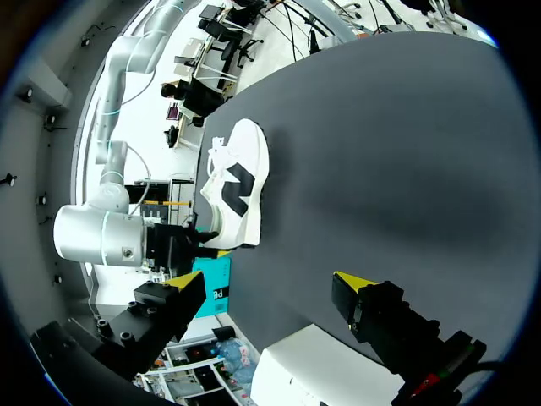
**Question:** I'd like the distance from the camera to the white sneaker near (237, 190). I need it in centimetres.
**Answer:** 34.4 cm.

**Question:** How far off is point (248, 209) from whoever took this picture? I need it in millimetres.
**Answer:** 365 mm.

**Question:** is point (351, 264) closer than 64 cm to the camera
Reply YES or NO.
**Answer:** YES.

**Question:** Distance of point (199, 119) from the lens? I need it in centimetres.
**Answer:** 220.1 cm.

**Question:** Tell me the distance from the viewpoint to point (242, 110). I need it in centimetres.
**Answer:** 63.9 cm.

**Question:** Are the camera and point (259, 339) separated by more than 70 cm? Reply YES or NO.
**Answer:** NO.

